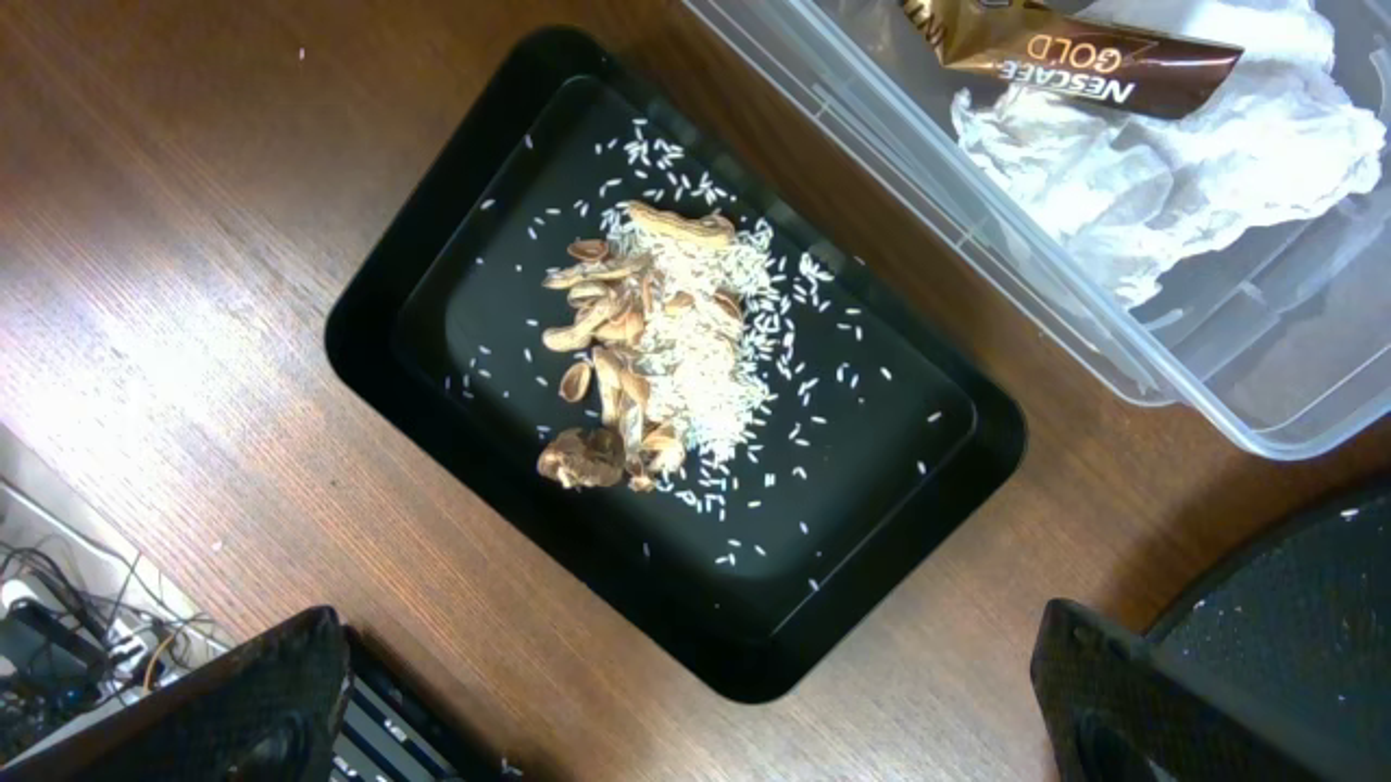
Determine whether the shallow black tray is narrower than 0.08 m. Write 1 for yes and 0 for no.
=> 0
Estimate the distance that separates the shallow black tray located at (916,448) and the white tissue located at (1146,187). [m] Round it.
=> 0.14 m.
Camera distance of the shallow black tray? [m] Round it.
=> 0.33 m.
